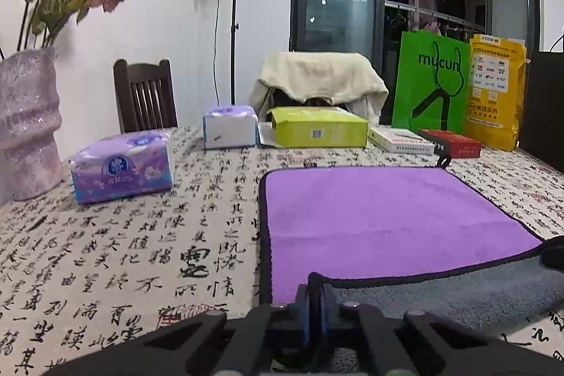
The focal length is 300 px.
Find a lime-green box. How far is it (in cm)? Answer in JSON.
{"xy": [300, 127], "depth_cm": 50.5}
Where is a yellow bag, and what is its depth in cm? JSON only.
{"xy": [498, 61], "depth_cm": 57.8}
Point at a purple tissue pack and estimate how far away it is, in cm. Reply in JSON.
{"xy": [126, 165], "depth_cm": 29.5}
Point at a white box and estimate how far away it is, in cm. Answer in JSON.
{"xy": [228, 127], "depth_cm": 49.1}
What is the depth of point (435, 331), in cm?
8.0
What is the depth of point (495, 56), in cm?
57.6
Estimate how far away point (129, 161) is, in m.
0.295
